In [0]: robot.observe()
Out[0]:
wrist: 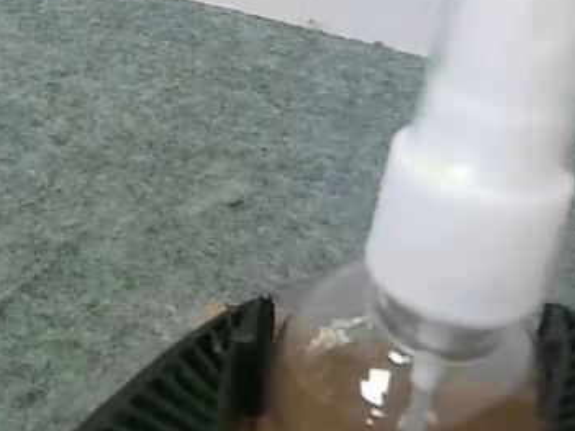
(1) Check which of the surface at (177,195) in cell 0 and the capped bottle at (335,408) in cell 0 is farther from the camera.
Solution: The surface at (177,195) in cell 0.
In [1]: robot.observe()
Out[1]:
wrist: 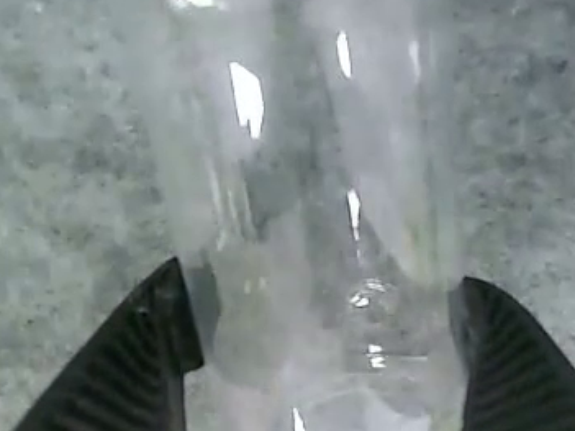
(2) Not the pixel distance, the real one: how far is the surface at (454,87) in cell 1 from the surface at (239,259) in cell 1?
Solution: About 0.045 m.
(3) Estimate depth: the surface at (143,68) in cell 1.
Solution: About 0.121 m.
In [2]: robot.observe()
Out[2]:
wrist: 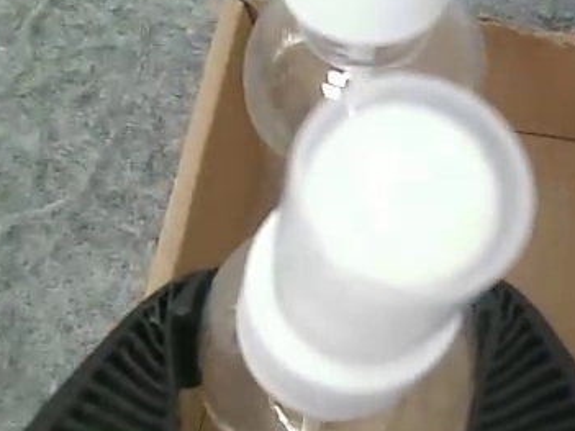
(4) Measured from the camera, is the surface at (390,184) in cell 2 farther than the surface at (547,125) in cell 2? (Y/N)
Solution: N.
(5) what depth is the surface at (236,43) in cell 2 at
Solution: About 0.169 m.
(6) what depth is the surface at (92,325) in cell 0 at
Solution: About 0.231 m.
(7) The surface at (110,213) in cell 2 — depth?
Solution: About 0.216 m.
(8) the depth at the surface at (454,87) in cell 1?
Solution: About 0.114 m.
